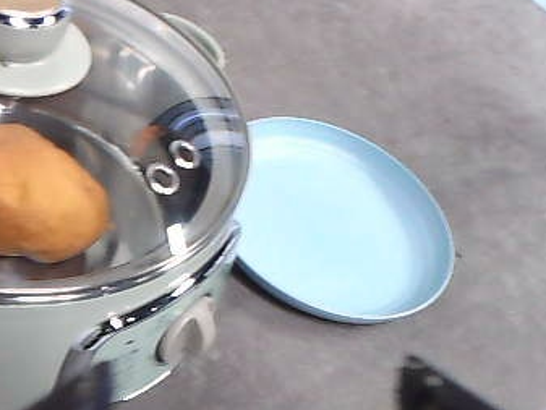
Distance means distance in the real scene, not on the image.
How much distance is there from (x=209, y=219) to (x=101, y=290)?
0.070 m

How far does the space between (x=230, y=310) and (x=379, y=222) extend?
0.541ft

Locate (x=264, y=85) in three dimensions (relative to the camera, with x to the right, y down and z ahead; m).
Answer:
(-0.008, -0.110, 0.677)

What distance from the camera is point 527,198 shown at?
2.260ft

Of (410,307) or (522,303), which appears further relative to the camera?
(522,303)

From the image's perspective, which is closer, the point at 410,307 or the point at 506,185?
the point at 410,307

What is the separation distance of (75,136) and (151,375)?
16.1 cm

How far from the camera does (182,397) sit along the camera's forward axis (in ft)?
1.387

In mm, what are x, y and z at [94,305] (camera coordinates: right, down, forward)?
(-72, 41, 295)

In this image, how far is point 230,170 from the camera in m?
0.372

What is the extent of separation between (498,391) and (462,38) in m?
0.493

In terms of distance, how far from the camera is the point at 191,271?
0.329 meters

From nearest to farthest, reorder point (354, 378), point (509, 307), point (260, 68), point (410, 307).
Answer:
point (354, 378)
point (410, 307)
point (509, 307)
point (260, 68)

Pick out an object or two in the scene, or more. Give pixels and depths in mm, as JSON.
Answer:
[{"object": "orange-brown potato", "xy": [17, 188], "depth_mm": 355}]

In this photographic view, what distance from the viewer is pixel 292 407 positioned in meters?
0.444

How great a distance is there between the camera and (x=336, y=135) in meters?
0.626

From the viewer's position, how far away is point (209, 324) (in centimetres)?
34.5

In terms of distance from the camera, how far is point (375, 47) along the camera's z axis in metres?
0.790
